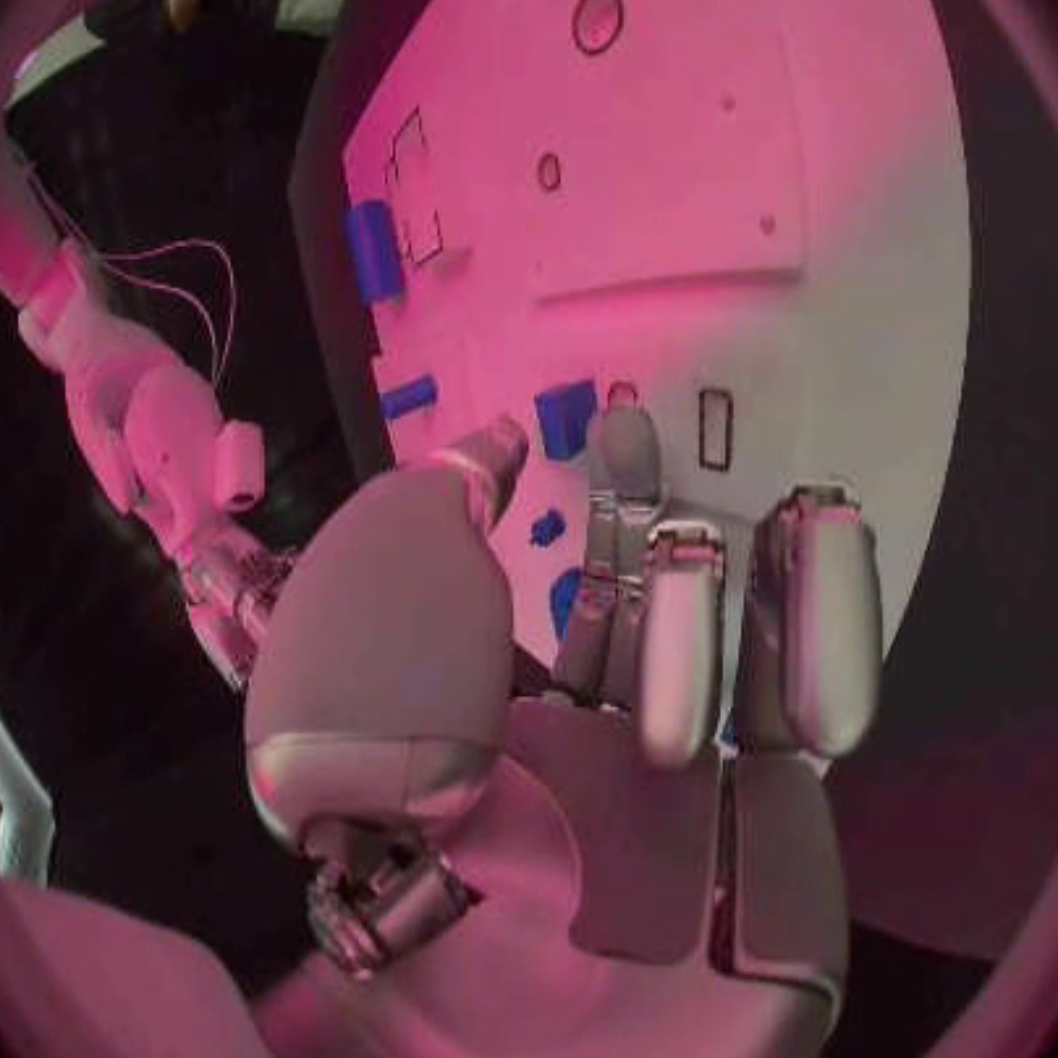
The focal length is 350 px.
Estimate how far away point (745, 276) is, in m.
0.089
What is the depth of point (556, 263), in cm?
13.3
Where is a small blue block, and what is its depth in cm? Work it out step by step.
Location: (370, 229)
Edges: (365, 201), (384, 299)
Size in pixels = sqrt((384 - 365)^2 + (299 - 201)^2) = 100 px
Real size ≈ 6.1 cm
Distance = focal length * real size / size in pixels = 350 * 6.1 / 100 = 21.4 cm
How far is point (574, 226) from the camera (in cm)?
12.0
